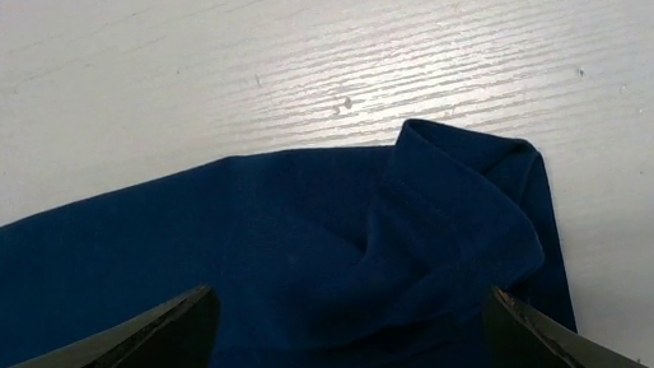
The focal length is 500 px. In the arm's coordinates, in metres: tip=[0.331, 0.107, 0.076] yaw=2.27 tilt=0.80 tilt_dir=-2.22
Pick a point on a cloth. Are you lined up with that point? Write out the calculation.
Cloth: pixel (351, 261)
Going straight down, the gripper lands at: (387, 270)
Offset right in the image ≈ -0.016 m
Offset up in the image ≈ 0.003 m
Image right, in the arm's axes = (cos(yaw), sin(yaw)) = (cos(2.27), sin(2.27)) = (-0.644, 0.765)
Image up, in the arm's axes = (-sin(yaw), cos(yaw)) = (-0.765, -0.644)
Move = offset right × image right + offset up × image up = -0.016 × (-0.644, 0.765) + 0.003 × (-0.765, -0.644) = (0.008, -0.014) m
Target = tip + move = (0.331, 0.107) + (0.008, -0.014) = (0.339, 0.093) m
Length of the move = √(0.008² + (-0.014)²) = 0.016 m
Lined up (within 0.02 m)? 0.016 < 0.02, so yes
